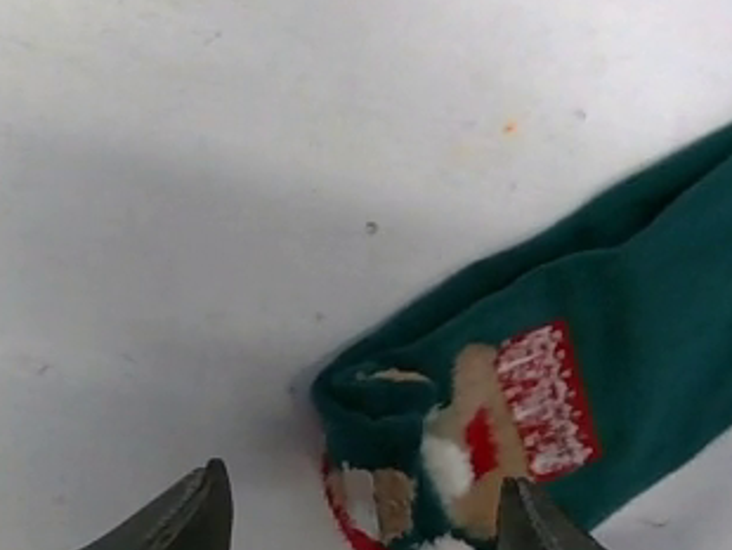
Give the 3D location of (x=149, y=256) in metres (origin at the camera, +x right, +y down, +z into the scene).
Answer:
(-0.043, -0.003, 0.186)

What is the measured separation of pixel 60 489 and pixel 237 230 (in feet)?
0.209

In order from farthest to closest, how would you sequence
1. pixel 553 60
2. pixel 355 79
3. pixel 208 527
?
pixel 553 60 → pixel 355 79 → pixel 208 527

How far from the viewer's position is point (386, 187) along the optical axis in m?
0.210

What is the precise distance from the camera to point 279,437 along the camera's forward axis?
8.15 inches

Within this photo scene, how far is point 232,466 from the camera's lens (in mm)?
202

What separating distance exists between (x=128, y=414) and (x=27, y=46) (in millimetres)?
72

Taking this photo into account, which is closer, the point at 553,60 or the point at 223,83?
the point at 223,83

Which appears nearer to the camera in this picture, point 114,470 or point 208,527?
point 208,527

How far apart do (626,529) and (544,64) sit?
139 mm

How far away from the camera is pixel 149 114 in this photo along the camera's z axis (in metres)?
0.182

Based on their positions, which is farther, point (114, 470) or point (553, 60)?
point (553, 60)

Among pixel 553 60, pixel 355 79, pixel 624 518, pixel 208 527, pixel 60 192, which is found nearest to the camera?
pixel 208 527

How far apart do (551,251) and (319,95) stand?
0.237 ft

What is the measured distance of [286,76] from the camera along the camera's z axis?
19.4cm

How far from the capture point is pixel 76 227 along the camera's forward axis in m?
0.178

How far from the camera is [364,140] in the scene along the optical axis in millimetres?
206

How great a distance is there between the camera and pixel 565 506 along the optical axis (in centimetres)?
24.1

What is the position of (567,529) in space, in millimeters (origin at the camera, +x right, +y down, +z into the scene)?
(26, 32, 113)

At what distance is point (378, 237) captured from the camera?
8.32 inches

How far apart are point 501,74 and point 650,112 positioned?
5.0 cm

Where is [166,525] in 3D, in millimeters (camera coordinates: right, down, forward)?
(-25, 31, 114)
